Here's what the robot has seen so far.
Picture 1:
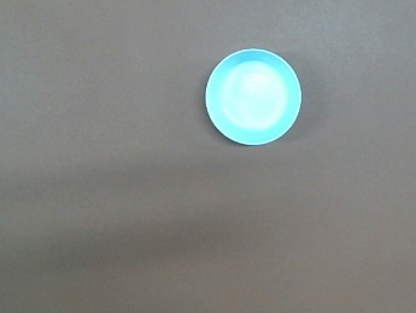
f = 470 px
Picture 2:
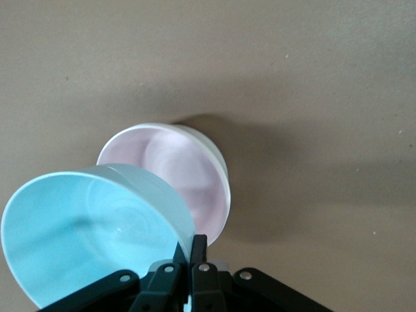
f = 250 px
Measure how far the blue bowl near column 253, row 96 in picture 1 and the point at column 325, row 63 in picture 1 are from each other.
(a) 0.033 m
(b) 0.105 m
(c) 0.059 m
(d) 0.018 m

(b) 0.105 m

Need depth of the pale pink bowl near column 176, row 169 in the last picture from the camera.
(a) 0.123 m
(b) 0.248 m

(b) 0.248 m

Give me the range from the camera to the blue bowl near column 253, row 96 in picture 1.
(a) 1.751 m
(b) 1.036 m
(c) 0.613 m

(c) 0.613 m

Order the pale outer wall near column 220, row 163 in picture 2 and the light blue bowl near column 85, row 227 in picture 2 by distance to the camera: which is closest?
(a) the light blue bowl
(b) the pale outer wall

(a) the light blue bowl

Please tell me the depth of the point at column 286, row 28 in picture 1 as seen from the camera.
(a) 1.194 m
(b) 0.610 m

(b) 0.610 m

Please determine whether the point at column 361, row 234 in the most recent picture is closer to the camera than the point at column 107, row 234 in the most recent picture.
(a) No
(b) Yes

(a) No

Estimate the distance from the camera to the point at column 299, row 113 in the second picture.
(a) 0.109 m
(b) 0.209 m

(b) 0.209 m

